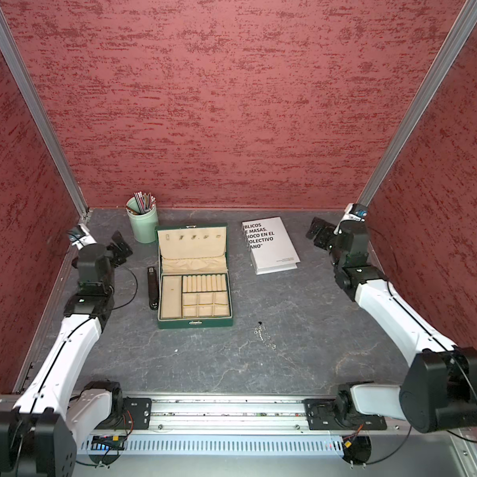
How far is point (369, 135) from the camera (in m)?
1.000
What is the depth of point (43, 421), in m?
0.392
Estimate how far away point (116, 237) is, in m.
0.722
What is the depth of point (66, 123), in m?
0.965
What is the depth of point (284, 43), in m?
0.781
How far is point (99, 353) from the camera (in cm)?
85.5
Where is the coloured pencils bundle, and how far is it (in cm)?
(145, 202), 105.7 cm
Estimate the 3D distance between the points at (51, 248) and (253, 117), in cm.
83.3
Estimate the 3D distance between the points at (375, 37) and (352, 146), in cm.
34.5
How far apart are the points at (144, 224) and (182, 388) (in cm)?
55.1
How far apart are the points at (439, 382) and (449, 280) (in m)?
0.530
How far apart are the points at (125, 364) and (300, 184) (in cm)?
91.0
